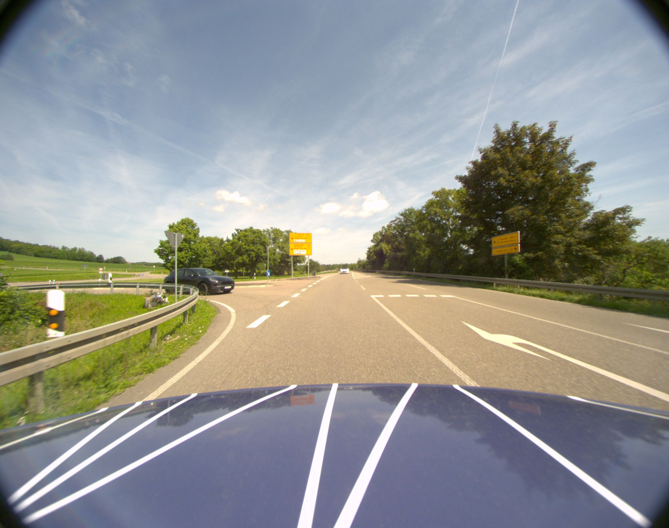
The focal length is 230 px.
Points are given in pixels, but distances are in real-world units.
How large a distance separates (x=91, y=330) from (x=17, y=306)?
3.32 m

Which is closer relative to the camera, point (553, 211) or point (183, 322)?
point (183, 322)

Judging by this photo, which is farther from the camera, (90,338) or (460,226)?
(460,226)

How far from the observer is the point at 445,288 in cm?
1586

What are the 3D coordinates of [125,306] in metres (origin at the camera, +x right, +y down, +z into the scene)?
(-10.17, 1.93, 11.38)

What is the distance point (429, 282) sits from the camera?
21.3m

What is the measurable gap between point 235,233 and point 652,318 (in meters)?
60.2

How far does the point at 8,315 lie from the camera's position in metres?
7.33

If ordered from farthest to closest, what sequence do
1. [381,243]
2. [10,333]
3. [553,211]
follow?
[381,243], [553,211], [10,333]

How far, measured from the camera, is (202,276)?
14817mm

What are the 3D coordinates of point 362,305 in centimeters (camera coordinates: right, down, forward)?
(108, 158, 946)

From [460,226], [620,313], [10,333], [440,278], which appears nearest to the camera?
[10,333]

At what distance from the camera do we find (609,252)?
13.1 metres

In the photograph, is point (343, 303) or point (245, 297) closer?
point (343, 303)

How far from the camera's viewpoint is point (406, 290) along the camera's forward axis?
46.6 ft

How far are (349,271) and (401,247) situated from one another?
1327 centimetres

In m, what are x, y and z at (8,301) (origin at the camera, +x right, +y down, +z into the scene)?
(-10.29, 1.11, 7.39)

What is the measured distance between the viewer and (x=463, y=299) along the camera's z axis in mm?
10743

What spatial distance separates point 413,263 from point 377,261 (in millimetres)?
31512

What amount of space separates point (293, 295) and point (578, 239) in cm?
1667

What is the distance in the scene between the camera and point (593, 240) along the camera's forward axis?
1344cm

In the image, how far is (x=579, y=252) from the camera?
15.3 m

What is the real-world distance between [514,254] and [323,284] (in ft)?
45.0
